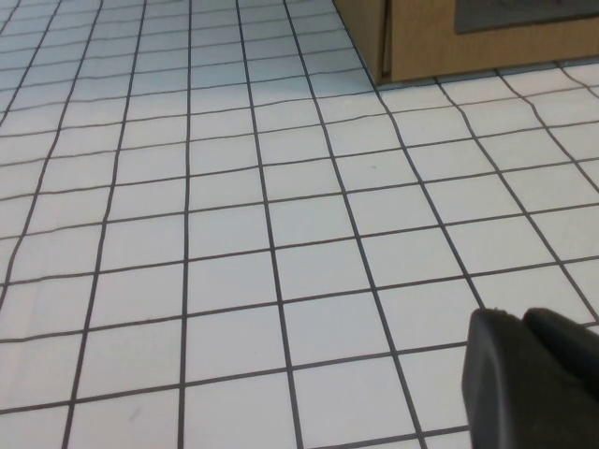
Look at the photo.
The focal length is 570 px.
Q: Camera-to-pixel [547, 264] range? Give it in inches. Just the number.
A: 11.5
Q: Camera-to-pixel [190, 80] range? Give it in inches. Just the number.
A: 18.2
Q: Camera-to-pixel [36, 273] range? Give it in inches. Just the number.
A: 12.2
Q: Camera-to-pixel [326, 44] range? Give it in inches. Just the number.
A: 19.6
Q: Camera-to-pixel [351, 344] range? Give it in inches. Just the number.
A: 10.3
